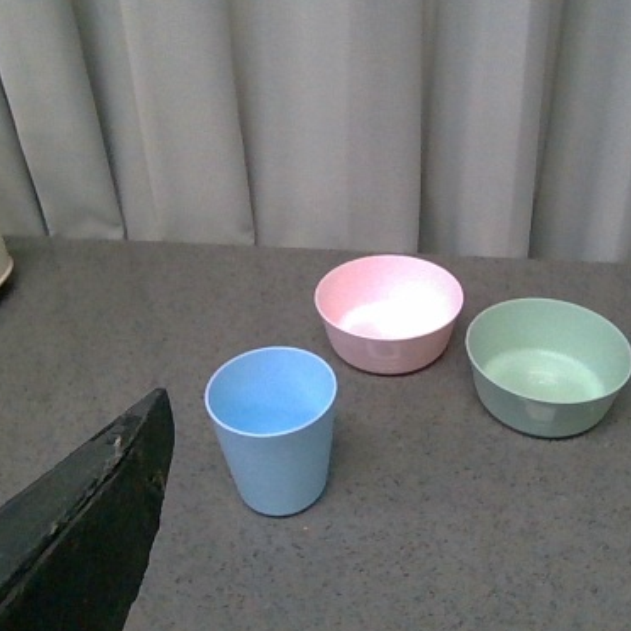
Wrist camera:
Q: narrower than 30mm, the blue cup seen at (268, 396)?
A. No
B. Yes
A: A
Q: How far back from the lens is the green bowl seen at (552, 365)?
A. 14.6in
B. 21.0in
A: B
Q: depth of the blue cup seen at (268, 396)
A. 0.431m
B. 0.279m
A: A
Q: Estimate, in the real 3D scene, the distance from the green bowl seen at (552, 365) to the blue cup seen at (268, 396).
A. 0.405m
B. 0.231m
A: B
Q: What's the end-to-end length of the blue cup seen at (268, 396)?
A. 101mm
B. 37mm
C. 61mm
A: A
